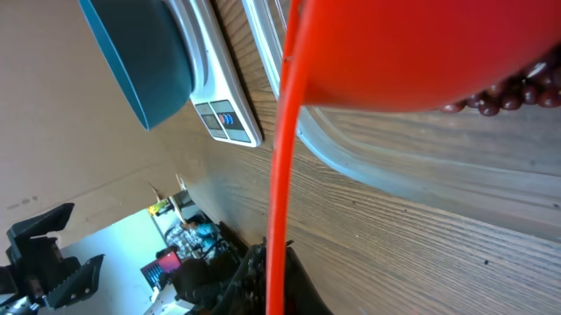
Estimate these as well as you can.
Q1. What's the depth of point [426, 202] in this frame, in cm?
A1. It's 17.3cm away.

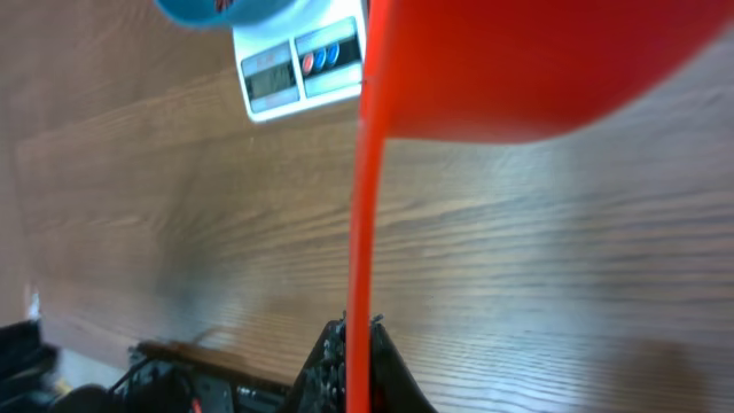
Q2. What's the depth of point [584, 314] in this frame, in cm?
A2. It's 26.5cm away.

